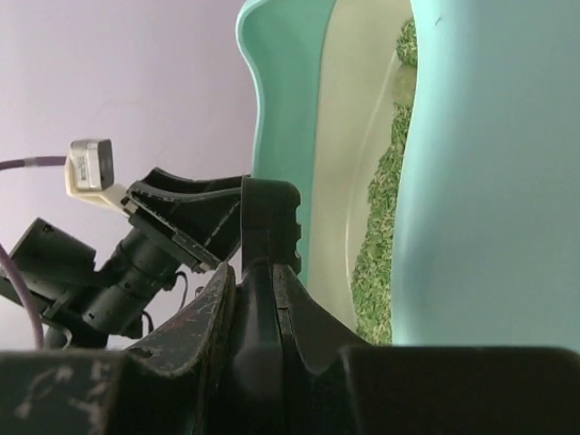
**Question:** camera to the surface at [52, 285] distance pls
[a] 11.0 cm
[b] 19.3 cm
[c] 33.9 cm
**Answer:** [c] 33.9 cm

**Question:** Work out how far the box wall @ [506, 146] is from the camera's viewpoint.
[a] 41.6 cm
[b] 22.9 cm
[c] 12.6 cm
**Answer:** [c] 12.6 cm

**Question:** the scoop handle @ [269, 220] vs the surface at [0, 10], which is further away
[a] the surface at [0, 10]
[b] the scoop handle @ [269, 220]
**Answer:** [a] the surface at [0, 10]

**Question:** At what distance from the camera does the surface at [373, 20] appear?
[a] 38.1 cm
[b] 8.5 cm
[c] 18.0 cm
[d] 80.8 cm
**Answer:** [a] 38.1 cm

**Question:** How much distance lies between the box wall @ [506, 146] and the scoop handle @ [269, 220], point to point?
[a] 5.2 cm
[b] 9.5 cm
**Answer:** [b] 9.5 cm

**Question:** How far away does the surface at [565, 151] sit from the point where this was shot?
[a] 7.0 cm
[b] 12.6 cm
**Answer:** [b] 12.6 cm

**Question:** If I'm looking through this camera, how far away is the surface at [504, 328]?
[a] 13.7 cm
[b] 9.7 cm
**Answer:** [a] 13.7 cm

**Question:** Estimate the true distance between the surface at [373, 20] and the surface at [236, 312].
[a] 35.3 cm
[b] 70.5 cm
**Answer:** [a] 35.3 cm

